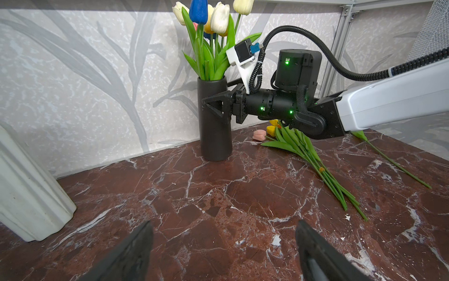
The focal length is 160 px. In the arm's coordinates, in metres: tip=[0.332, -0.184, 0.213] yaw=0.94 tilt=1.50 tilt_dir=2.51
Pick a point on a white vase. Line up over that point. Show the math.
White vase: pixel (38, 208)
Going straight down, the gripper lands: below the image
Gap right in the image ≈ -0.329 m
Gap up in the image ≈ 0.131 m
Image right, in the arm's axes = (cos(yaw), sin(yaw)) = (cos(0.94), sin(0.94)) = (0.590, 0.808)
Image up, in the arm's axes = (-sin(yaw), cos(yaw)) = (-0.808, 0.590)
Move = gap right × image right + gap up × image up = -0.329 × (0.590, 0.808) + 0.131 × (-0.808, 0.590) = (-0.300, -0.189) m
Target = tip + move = (0.332, -0.184) + (-0.300, -0.189) = (0.032, -0.373) m
Distance to move = √((-0.300)² + (-0.189)²) = 0.355 m
Lined up before moving (within 0.02 m)? 0.355 ≥ 0.02, so no
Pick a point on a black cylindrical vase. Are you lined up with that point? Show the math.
Black cylindrical vase: pixel (215, 139)
Going straight down, the gripper lands: below the image
Gap right in the image ≈ -0.019 m
Gap up in the image ≈ 0.313 m
Image right, in the arm's axes = (cos(yaw), sin(yaw)) = (cos(0.94), sin(0.94)) = (0.590, 0.808)
Image up, in the arm's axes = (-sin(yaw), cos(yaw)) = (-0.808, 0.590)
Move = gap right × image right + gap up × image up = -0.019 × (0.590, 0.808) + 0.313 × (-0.808, 0.590) = (-0.264, 0.169) m
Target = tip + move = (0.332, -0.184) + (-0.264, 0.169) = (0.068, -0.015) m
Distance to move = √((-0.264)² + 0.169²) = 0.313 m
Lined up (within 0.02 m)? 0.313 ≥ 0.02, so no
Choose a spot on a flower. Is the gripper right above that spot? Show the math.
Flower: pixel (245, 9)
Going straight down, the gripper lands: below the image
Gap right in the image ≈ 0.051 m
Gap up in the image ≈ 0.316 m
Image right, in the arm's axes = (cos(yaw), sin(yaw)) = (cos(0.94), sin(0.94)) = (0.590, 0.808)
Image up, in the arm's axes = (-sin(yaw), cos(yaw)) = (-0.808, 0.590)
Move = gap right × image right + gap up × image up = 0.051 × (0.590, 0.808) + 0.316 × (-0.808, 0.590) = (-0.225, 0.228) m
Target = tip + move = (0.332, -0.184) + (-0.225, 0.228) = (0.107, 0.044) m
Distance to move = √((-0.225)² + 0.228²) = 0.320 m
Lined up (within 0.02 m)? 0.320 ≥ 0.02, so no
